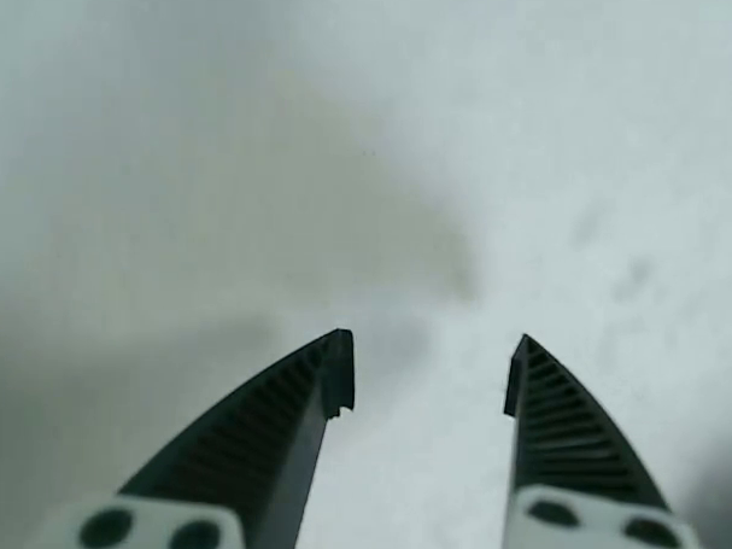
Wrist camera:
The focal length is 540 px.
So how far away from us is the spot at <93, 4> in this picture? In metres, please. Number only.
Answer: 0.135
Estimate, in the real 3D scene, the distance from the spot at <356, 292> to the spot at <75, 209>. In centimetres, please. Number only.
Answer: 7.3
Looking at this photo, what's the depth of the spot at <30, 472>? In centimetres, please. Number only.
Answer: 14.2
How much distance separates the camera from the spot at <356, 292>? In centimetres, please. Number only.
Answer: 14.2
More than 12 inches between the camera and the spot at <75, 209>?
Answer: No.
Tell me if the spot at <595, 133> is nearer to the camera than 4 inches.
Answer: No.
